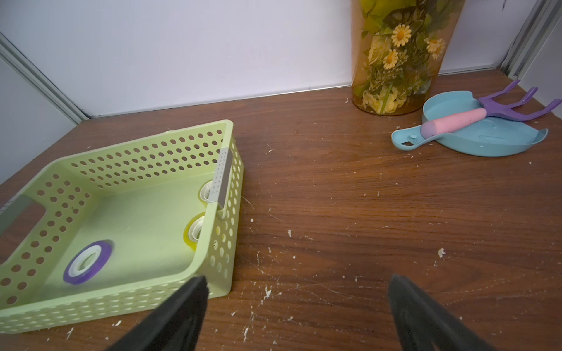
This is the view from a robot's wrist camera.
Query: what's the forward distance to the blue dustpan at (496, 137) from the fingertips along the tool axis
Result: ~22.3 centimeters
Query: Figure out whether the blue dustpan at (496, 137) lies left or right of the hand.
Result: right
